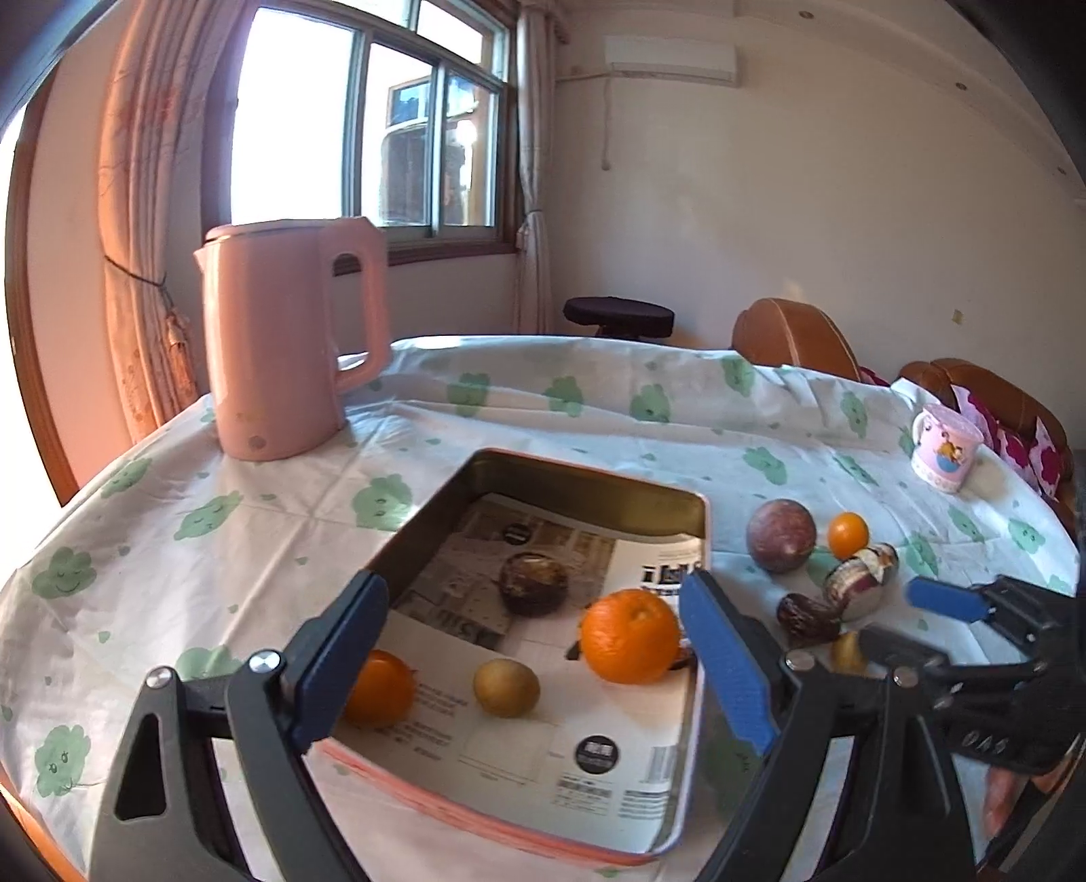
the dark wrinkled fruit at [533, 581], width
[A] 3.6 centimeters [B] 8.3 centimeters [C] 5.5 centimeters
A
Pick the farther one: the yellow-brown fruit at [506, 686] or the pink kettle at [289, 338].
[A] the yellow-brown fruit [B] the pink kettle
B
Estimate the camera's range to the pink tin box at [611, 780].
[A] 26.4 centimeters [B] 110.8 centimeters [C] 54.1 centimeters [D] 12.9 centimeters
D
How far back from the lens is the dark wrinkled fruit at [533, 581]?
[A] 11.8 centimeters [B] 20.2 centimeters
B
